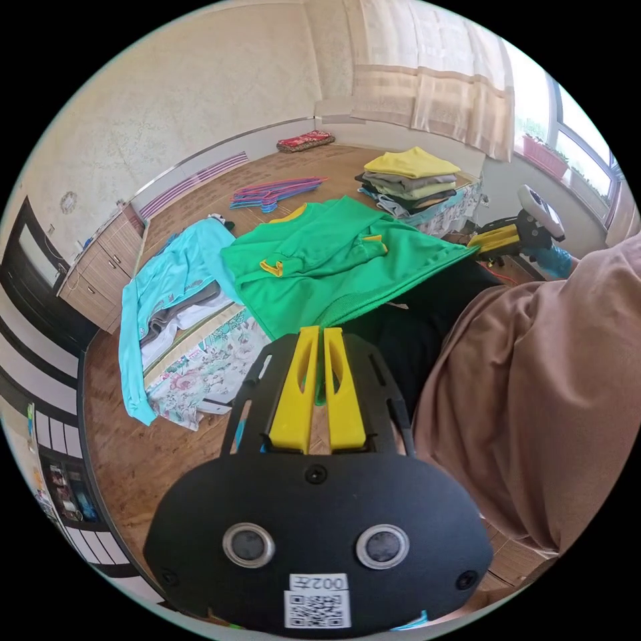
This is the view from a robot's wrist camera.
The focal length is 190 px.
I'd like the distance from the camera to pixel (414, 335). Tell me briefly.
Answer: Roughly 10.8 inches.
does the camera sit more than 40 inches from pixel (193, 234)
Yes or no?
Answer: No.
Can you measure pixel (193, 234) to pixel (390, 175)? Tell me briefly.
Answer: 30.0 inches or so.
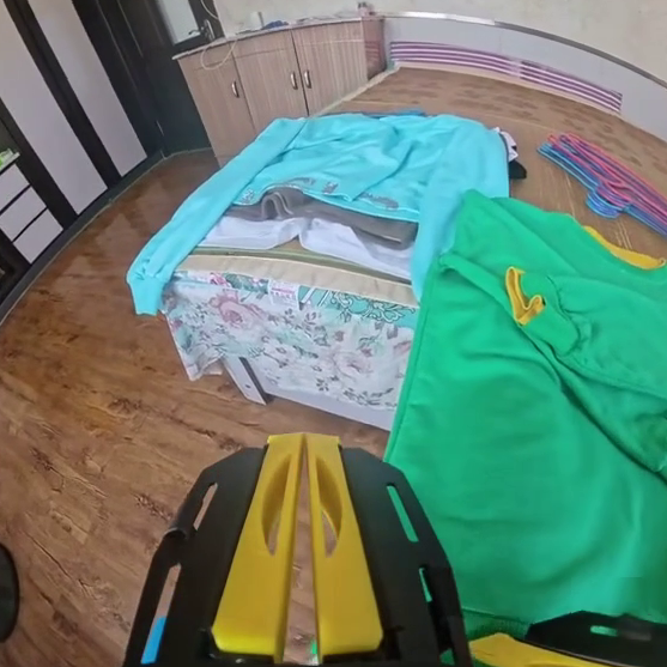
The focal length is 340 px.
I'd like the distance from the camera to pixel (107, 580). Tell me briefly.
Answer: Roughly 25.8 inches.
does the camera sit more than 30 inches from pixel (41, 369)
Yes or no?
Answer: Yes.
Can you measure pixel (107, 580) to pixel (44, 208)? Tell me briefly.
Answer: 98.8 inches or so.
